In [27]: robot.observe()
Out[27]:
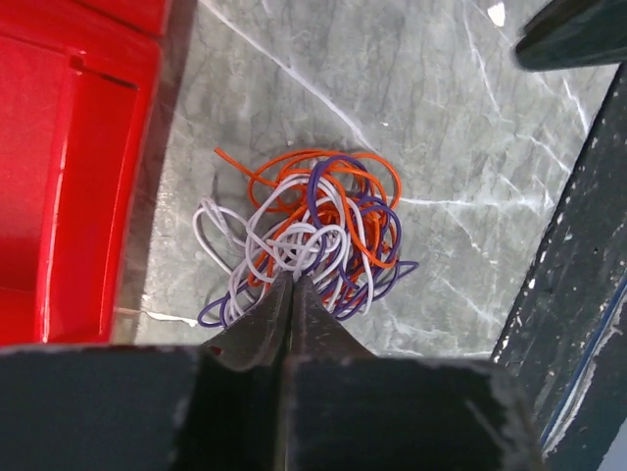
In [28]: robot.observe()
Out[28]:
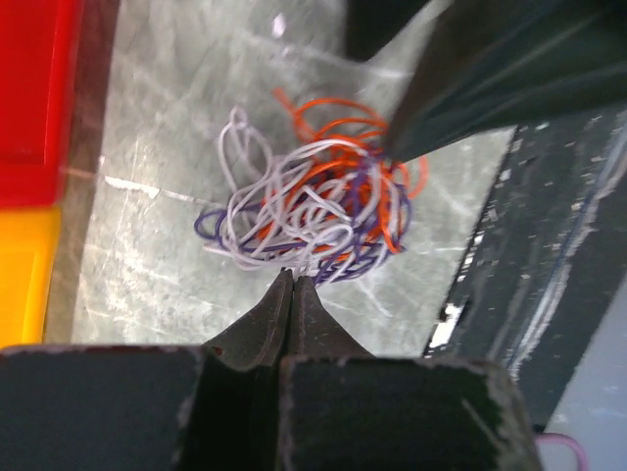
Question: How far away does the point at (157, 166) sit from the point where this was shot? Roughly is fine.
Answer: 17 cm

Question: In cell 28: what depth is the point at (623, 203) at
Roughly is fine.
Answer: 23 cm

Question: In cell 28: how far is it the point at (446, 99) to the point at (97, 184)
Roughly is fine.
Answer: 15 cm

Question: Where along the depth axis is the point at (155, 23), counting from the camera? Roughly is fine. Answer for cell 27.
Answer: 12 cm

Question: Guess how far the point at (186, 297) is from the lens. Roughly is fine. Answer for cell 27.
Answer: 18 cm

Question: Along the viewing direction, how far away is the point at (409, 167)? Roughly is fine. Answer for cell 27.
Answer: 18 cm

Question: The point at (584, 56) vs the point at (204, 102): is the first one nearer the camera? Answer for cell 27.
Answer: Yes

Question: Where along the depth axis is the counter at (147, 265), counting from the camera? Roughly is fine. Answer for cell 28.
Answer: 19 cm

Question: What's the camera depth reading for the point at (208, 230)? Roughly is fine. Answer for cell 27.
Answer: 17 cm

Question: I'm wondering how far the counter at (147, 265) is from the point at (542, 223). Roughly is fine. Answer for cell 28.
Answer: 22 cm

